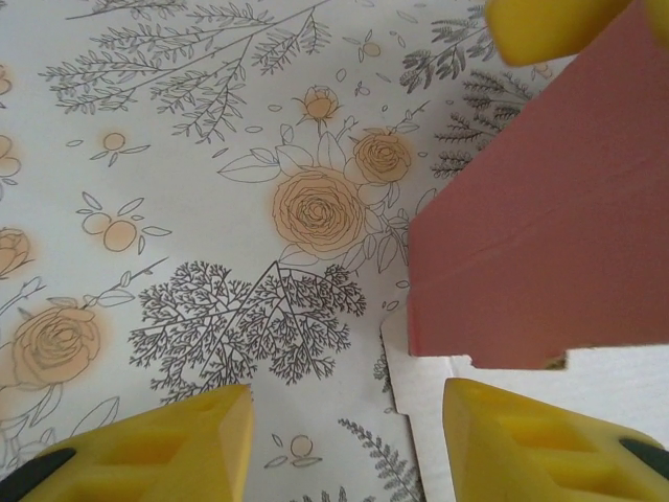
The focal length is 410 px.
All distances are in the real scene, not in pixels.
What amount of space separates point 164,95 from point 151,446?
0.154m

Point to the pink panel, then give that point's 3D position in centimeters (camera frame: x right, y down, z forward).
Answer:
(544, 230), at (4.5, -0.5, 8.8)

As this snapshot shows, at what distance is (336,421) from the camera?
145 mm

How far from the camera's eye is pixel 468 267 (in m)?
0.119

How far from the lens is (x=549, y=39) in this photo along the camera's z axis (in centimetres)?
8.9

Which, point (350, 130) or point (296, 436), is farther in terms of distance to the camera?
point (350, 130)

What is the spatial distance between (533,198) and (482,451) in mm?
55

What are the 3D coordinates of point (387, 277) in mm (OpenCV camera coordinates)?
(20, 11, 168)

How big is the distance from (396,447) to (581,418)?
0.088 m

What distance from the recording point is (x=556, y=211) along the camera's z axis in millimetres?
84

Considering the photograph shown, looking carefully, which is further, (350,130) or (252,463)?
(350,130)

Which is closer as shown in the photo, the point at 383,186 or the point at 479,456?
the point at 479,456

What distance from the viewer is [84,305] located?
14.3 cm

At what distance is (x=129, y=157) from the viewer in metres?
0.165

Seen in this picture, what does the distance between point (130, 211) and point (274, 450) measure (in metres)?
0.104

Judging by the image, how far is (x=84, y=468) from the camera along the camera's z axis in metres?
0.060

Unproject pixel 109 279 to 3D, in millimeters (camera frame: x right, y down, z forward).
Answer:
(-83, 10, 147)

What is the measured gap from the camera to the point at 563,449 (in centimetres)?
6.9
